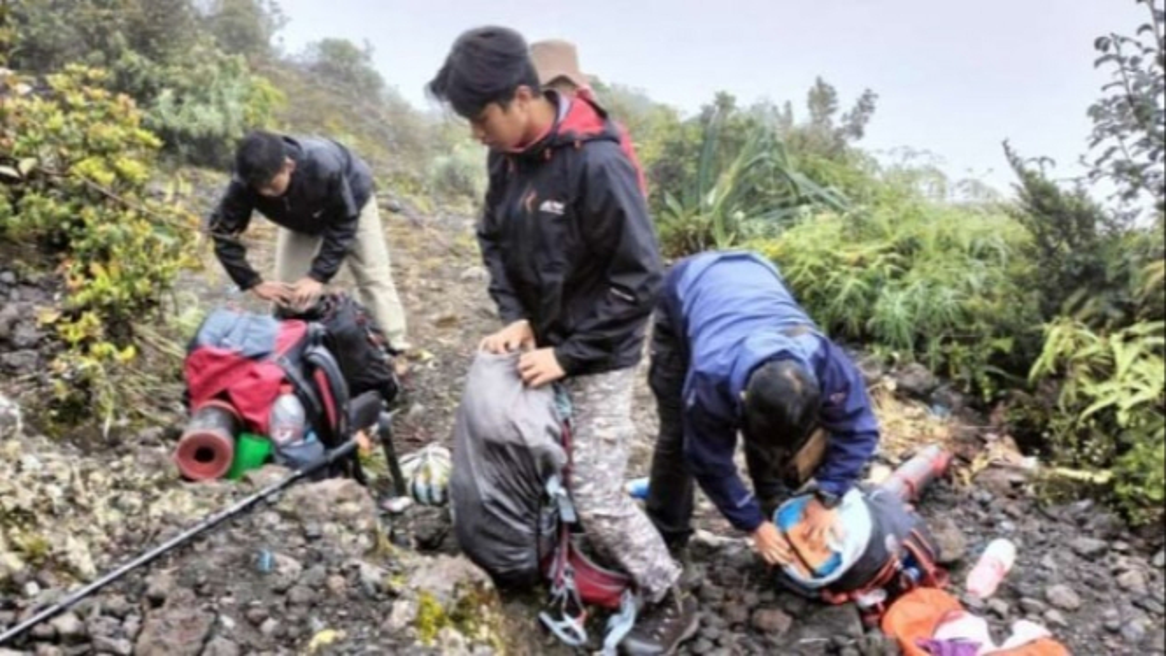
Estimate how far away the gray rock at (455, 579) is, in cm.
295.5
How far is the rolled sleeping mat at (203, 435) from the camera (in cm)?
329.3
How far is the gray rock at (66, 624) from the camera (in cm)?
256.9
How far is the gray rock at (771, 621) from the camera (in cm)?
327.1
